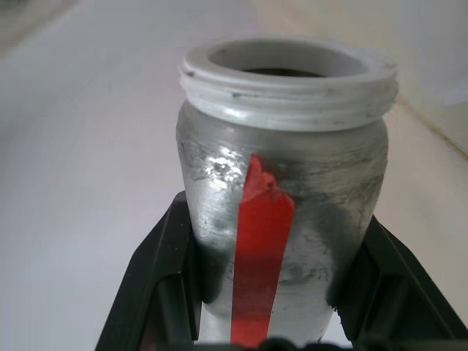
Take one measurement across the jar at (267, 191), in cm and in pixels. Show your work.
True size ~ 4.2 cm
Edges: (184, 186), (377, 198)
Apparent size = sqrt((377 - 184)**2 + (198 - 186)**2) = 193 px
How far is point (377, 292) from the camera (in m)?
0.063
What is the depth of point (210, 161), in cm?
5.7
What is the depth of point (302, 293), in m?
0.067
